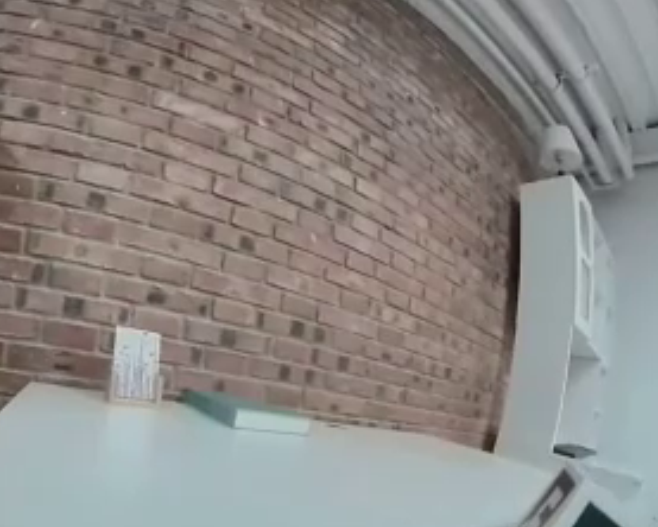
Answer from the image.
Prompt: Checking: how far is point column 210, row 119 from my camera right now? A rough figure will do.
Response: 88 centimetres

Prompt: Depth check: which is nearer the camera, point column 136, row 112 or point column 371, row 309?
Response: point column 136, row 112

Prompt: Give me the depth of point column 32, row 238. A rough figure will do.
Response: 56 centimetres

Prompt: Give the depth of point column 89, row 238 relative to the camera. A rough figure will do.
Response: 64 centimetres

